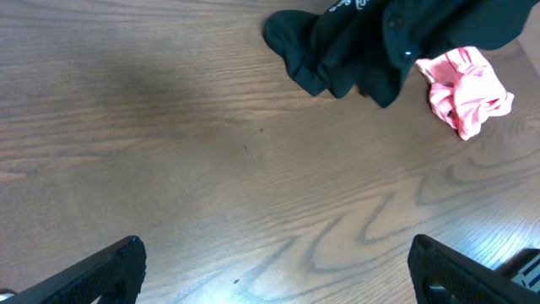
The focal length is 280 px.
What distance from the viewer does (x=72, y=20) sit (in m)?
0.371

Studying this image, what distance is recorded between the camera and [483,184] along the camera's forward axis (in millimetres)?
540

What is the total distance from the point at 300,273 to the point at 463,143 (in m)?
0.435

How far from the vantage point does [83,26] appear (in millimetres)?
373

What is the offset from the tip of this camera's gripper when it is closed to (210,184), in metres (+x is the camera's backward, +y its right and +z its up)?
(-0.275, -0.082, -0.009)

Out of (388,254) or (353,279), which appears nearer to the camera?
(353,279)

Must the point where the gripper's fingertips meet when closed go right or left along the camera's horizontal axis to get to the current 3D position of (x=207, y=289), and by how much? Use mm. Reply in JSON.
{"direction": "left", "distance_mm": 78}

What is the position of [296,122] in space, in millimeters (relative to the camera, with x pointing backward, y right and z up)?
(-441, 39, 49)

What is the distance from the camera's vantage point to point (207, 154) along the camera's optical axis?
0.380 m

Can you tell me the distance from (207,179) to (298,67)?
24.0cm

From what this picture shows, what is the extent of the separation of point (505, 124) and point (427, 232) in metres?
0.369

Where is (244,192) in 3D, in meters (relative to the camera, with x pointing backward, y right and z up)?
(-0.382, -0.039, -0.055)

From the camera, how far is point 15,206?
0.295 metres

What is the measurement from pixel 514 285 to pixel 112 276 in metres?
0.101

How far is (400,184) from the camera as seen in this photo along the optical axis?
47.3 cm

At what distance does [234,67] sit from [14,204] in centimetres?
32.3

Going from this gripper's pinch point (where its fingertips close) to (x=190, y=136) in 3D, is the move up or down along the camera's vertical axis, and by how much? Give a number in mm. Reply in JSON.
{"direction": "up", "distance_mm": 56}

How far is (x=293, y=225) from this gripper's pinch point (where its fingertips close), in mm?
305

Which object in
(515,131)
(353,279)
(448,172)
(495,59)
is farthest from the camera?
(495,59)

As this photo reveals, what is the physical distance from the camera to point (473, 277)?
6.5cm

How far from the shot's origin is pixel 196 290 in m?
0.329

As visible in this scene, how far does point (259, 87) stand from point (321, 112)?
0.111 meters

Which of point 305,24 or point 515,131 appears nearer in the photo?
point 305,24

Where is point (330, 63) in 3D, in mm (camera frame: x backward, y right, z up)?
(-440, 94, 143)

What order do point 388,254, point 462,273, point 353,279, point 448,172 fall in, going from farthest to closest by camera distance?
point 448,172, point 388,254, point 353,279, point 462,273

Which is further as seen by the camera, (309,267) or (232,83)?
(232,83)

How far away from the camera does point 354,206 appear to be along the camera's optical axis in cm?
43.1
